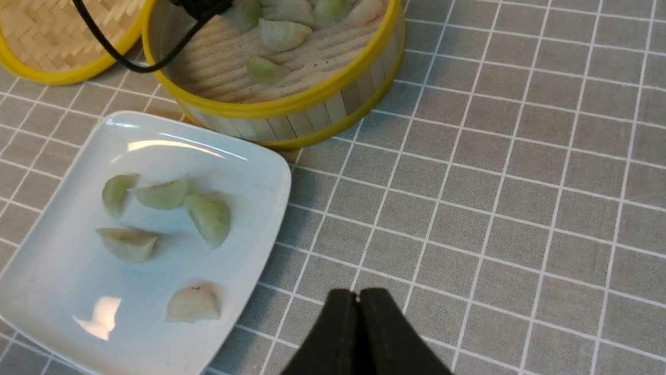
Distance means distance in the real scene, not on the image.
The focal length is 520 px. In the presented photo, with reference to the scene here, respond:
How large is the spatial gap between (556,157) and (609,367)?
7.12 inches

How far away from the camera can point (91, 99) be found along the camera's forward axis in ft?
1.985

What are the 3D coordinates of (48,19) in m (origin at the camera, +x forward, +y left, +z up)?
(0.650, 0.350, 0.207)

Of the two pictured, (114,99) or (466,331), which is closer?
(466,331)

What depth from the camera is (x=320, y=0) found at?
0.547 meters

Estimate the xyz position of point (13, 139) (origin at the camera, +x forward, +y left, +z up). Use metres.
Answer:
(0.604, 0.366, 0.055)

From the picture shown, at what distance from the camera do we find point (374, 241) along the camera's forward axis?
18.31 inches

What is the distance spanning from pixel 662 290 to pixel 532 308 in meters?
0.096

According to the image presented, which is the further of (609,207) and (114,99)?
(114,99)

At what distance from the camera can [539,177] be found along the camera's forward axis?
0.458m

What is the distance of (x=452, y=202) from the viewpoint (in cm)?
46.6

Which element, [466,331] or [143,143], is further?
[143,143]

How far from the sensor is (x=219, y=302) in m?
0.454

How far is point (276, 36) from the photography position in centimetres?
53.7

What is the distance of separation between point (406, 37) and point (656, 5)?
9.75 inches

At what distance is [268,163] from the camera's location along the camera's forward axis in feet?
1.607

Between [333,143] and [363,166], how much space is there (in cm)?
4.3

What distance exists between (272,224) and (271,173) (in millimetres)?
51

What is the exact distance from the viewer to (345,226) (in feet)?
1.571

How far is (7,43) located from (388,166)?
49.3 centimetres

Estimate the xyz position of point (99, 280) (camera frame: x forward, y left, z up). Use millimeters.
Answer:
(492, 219, -87)
